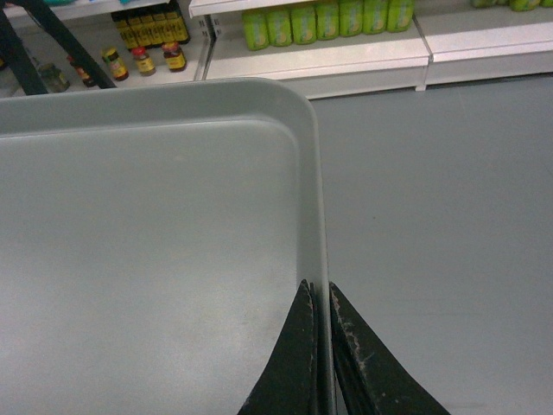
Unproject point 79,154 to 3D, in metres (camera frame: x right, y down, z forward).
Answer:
(-0.091, -0.027, 0.154)

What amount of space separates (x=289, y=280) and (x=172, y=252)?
0.042 meters

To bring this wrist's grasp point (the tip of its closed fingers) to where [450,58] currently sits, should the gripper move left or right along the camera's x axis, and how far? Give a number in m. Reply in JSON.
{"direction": "right", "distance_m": 0.623}

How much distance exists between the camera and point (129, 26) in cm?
154.8

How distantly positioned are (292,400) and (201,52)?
1704mm

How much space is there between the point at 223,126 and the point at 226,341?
0.092m

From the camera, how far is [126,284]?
0.114 meters

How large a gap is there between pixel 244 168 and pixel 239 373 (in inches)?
3.00

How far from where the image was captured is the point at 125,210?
132mm

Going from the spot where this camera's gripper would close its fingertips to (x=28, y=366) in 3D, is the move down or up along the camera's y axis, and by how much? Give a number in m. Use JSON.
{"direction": "down", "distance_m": 0.023}

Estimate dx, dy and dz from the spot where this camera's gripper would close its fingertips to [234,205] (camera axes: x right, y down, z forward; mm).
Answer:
(-27, -26, 27)

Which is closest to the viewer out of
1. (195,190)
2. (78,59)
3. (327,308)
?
(327,308)

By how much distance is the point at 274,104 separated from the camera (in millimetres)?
142

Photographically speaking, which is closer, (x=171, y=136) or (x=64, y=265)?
(x=64, y=265)

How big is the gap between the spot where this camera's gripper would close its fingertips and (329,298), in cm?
1.4

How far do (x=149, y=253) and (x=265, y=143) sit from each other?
0.207 feet

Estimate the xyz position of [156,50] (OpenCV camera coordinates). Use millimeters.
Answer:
(-586, -763, 1603)

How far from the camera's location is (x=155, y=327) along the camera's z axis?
0.343 feet

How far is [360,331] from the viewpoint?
76 mm

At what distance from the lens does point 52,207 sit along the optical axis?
138 mm

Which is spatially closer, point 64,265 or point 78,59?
point 64,265

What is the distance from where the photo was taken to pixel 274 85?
136 mm

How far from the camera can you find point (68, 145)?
157 millimetres

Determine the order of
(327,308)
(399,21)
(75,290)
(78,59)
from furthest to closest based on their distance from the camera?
1. (399,21)
2. (78,59)
3. (75,290)
4. (327,308)

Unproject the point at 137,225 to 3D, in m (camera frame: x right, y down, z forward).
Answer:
(-0.053, 0.004, 0.127)

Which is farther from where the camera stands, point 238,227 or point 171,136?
point 171,136

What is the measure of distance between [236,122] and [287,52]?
4.707 ft
